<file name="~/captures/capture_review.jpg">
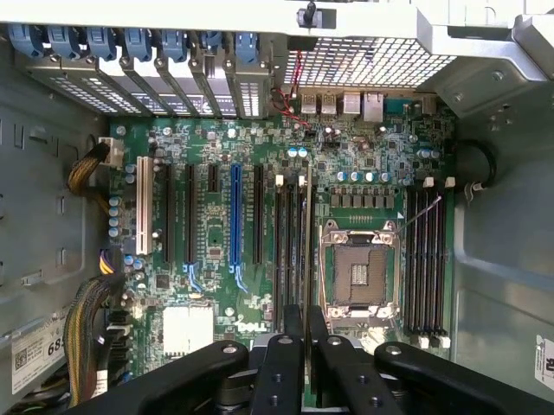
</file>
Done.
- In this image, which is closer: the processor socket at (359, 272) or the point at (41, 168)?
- The point at (41, 168).
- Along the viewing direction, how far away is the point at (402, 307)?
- 32.5 centimetres.
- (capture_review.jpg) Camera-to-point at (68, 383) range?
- 28.0 centimetres.
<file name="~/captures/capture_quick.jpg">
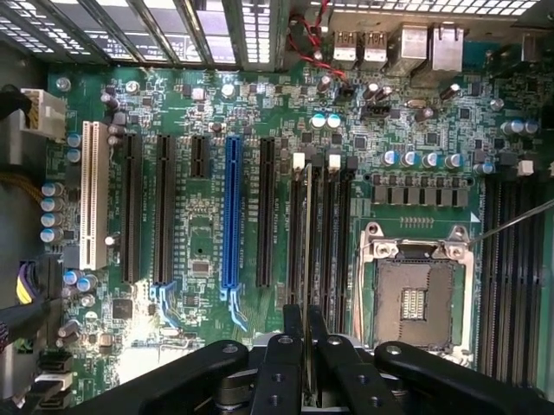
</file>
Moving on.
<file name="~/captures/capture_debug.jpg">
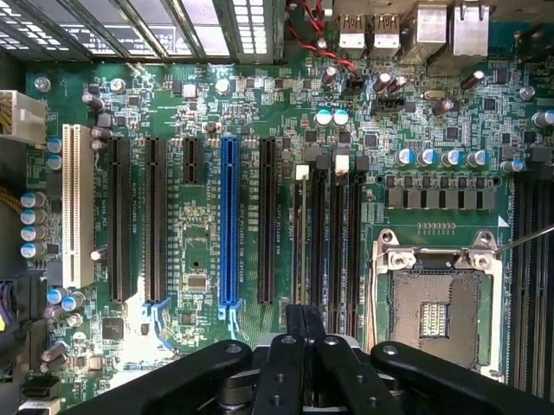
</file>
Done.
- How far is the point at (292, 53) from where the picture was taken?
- 19.0 centimetres.
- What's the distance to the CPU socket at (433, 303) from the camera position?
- 19.1 centimetres.
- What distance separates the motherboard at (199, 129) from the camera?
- 19.1 centimetres.
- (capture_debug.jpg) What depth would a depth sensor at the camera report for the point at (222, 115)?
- 19.0 centimetres.
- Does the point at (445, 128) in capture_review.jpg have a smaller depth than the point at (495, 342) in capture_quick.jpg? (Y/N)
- N.
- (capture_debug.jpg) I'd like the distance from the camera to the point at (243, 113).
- 19.0 centimetres.
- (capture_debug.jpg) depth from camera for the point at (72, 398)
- 19.3 centimetres.
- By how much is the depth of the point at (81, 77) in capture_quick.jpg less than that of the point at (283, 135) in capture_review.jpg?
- 10.9 centimetres.
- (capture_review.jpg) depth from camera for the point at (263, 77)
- 21.0 centimetres.
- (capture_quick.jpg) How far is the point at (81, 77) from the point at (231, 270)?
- 15.0 centimetres.
